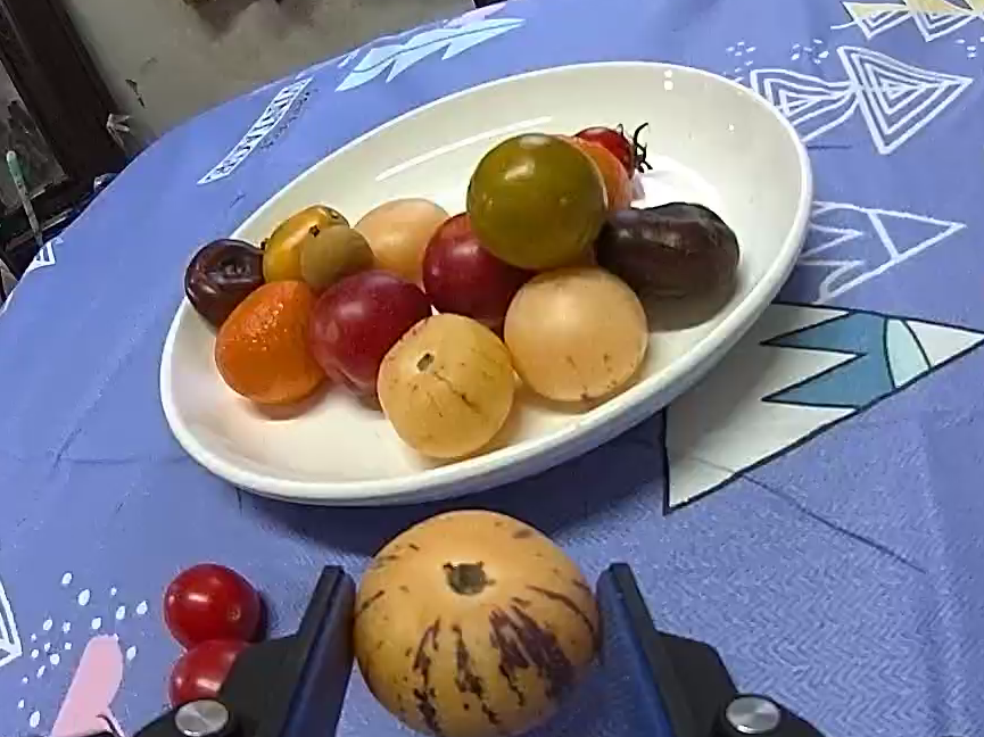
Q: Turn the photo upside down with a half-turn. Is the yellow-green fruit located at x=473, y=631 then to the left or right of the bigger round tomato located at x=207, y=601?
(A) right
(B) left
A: B
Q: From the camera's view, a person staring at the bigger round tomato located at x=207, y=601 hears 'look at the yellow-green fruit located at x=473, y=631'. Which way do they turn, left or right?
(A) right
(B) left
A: A
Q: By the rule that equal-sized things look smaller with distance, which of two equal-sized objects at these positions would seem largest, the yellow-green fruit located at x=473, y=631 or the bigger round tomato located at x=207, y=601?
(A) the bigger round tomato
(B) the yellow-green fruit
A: B
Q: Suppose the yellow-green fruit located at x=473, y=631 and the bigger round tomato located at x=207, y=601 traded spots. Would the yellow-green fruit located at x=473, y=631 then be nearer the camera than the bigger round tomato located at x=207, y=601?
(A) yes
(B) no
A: B
